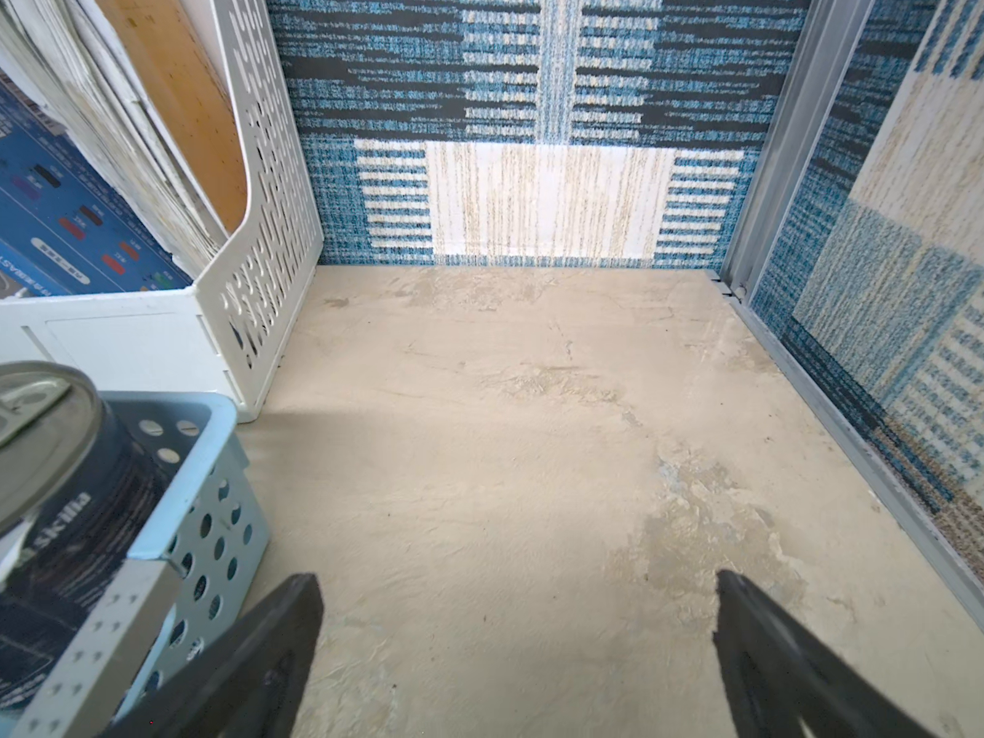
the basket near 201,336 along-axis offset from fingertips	148 mm
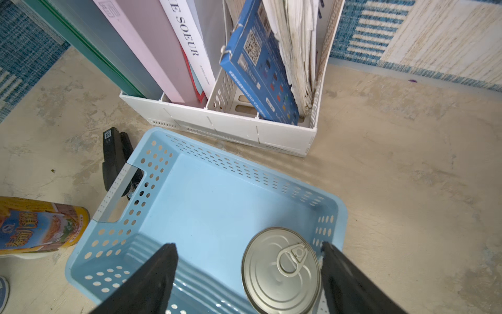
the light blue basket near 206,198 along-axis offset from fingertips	184 mm
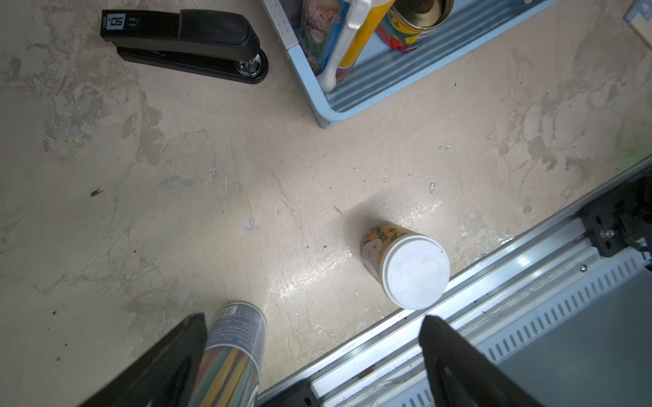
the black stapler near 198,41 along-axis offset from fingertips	171 mm
